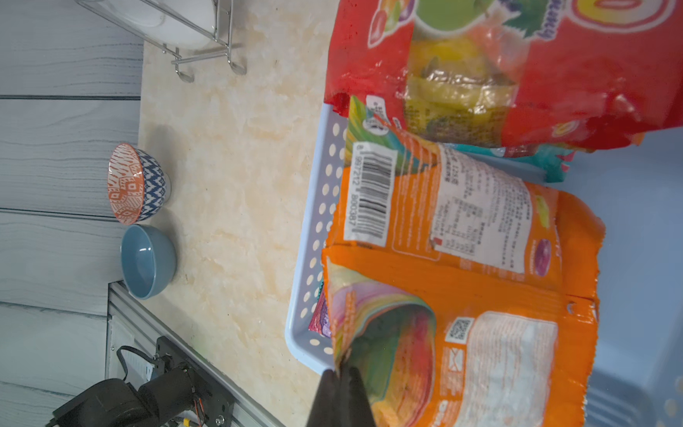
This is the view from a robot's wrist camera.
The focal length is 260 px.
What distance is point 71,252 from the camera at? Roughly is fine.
0.52 meters or so.
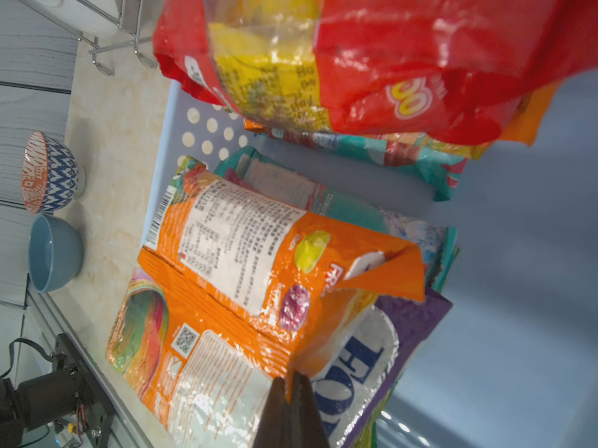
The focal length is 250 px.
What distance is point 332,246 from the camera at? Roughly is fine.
0.09 meters or so.
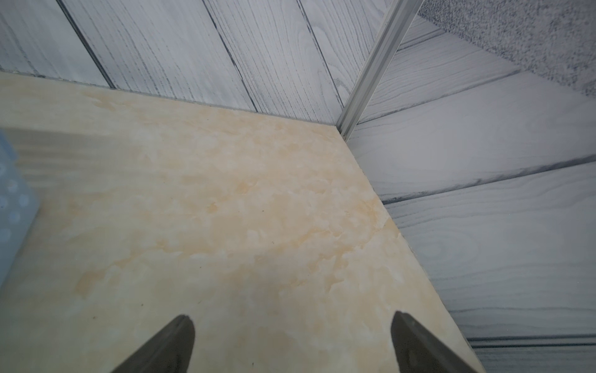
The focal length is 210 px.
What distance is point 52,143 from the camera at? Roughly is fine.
0.22 meters or so.
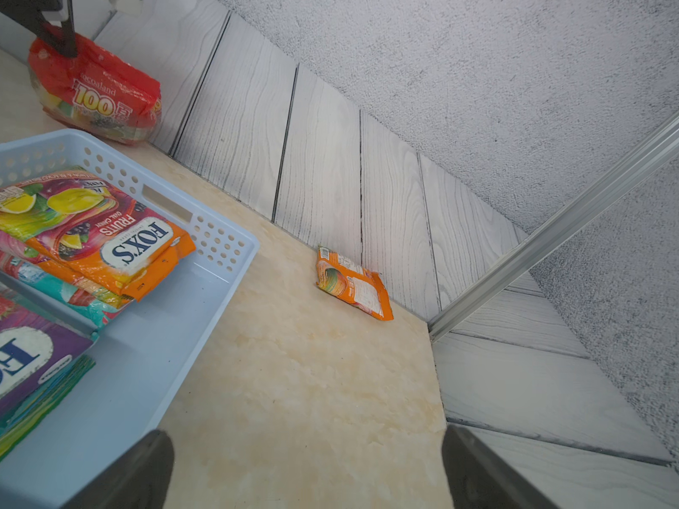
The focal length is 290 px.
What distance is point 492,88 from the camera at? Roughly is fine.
0.49 meters or so.
